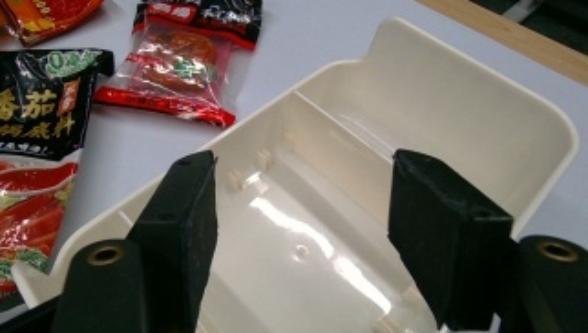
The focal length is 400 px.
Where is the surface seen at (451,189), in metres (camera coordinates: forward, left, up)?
(0.082, -0.032, -0.005)

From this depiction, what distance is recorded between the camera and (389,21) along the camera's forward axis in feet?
0.79

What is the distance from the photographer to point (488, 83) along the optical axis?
0.727 feet

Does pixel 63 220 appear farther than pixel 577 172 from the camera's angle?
No

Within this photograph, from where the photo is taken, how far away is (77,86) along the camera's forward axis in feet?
0.91

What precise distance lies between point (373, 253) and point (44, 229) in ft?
0.62

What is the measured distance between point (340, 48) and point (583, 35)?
5.239 feet

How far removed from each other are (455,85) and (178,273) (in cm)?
21.1

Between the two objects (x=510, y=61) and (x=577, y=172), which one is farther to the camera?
(x=510, y=61)

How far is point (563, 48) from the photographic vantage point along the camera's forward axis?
412 mm

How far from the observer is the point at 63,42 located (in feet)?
1.10

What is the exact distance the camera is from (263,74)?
13.08 inches

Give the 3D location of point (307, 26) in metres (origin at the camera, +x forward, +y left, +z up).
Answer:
(0.374, -0.013, 0.133)

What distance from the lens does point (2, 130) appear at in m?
0.26

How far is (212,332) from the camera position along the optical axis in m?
0.21

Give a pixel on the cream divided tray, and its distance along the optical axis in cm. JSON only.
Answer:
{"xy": [448, 105], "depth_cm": 24.4}

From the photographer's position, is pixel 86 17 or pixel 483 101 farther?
pixel 86 17

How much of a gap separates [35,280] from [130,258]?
11.3 cm
